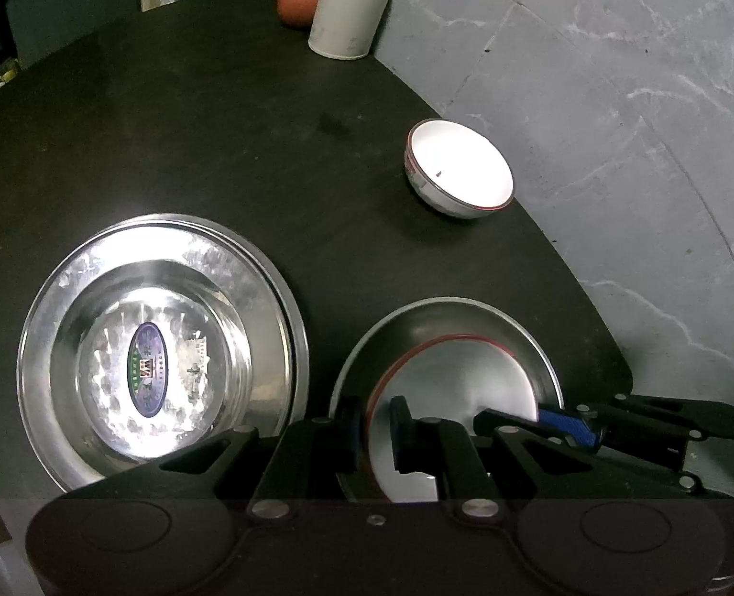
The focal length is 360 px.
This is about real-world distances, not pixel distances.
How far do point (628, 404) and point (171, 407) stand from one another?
26.2 centimetres

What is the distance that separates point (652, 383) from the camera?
27.1cm

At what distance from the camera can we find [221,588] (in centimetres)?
3.7

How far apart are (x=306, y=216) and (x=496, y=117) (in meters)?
0.203

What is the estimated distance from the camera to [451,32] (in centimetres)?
26.7

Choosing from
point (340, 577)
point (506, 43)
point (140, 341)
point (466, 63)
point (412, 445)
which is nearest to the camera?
point (340, 577)

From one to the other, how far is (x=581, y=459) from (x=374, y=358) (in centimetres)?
11.6

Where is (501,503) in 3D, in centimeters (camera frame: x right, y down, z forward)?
(2.7, 4.1, 5.9)

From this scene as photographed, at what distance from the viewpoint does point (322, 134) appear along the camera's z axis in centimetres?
28.1

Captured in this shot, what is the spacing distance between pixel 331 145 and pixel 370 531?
11.14 inches

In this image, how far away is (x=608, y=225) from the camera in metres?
0.255

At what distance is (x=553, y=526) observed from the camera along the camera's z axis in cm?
4.9

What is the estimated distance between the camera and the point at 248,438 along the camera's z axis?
0.094 m

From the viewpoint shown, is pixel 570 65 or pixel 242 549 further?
pixel 570 65

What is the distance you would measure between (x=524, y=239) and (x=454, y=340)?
0.579 ft

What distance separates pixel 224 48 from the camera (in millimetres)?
300

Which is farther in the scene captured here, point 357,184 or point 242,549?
point 357,184

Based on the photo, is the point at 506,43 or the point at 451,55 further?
the point at 451,55

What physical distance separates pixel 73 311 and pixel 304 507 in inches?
7.66

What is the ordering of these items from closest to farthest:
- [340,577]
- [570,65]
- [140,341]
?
[340,577] < [140,341] < [570,65]

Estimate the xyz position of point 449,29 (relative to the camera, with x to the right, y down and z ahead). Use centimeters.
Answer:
(7.7, -26.0, 26.6)

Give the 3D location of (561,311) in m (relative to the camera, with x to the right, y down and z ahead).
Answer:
(0.171, 0.010, 0.283)

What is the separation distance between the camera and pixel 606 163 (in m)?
0.228
